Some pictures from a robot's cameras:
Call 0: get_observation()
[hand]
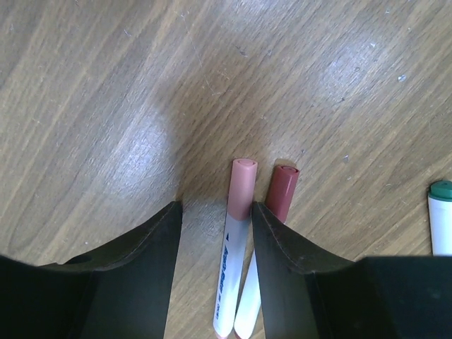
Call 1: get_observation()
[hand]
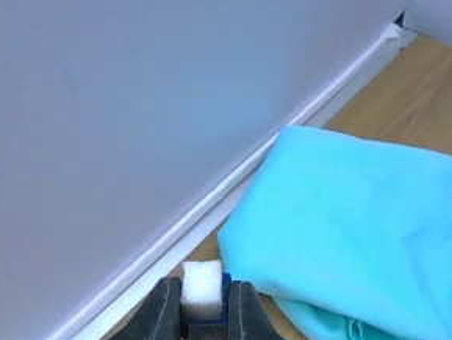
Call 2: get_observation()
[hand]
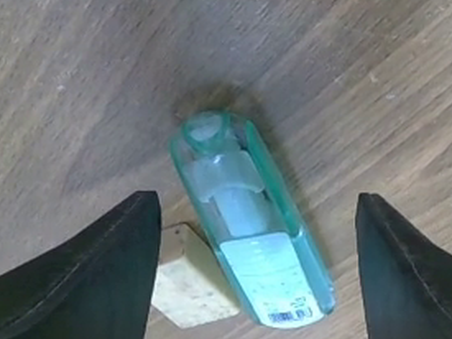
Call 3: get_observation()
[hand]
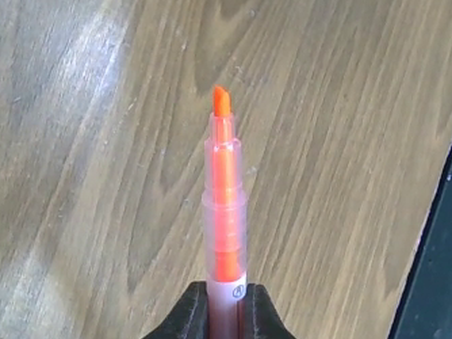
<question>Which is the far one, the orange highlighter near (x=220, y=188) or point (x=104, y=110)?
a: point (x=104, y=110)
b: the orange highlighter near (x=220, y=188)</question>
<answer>a: point (x=104, y=110)</answer>
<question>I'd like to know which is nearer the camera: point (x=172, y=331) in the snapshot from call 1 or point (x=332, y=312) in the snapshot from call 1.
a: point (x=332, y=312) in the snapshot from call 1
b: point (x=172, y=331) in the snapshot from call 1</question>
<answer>b: point (x=172, y=331) in the snapshot from call 1</answer>
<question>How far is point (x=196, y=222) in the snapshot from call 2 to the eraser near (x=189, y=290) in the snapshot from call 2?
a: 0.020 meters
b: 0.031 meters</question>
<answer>a: 0.020 meters</answer>
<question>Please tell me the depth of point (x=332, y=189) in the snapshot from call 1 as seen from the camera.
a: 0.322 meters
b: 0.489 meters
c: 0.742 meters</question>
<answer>b: 0.489 meters</answer>
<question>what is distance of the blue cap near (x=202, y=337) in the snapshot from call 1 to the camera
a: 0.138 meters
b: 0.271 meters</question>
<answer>a: 0.138 meters</answer>
